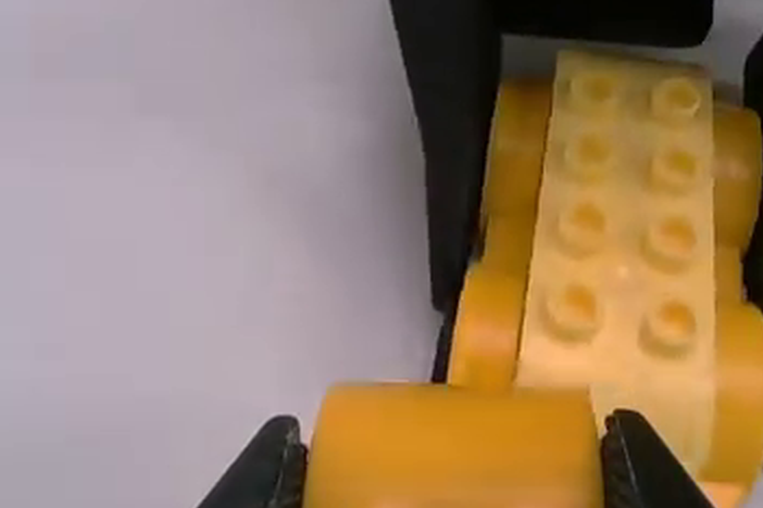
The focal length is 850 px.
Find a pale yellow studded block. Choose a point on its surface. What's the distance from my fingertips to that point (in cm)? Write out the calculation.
Where the fingertips would meet: pixel (435, 467), depth ≈ 9.5 cm
Pale yellow studded block: pixel (622, 287), depth ≈ 14.7 cm
Forward = object depth - fingertip depth = 14.7 - 9.5 = 5.2 cm
Right of the fingertips ≈ 3.2 cm
Down from the fingertips ≈ -1.2 cm
Straight-line distance = √(forward² + right² + down²) = √(5.2² + 3.2² + (-1.2)²) = 6.2 cm
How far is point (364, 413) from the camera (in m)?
0.097
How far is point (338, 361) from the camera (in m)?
0.181
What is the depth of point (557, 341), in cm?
14.2
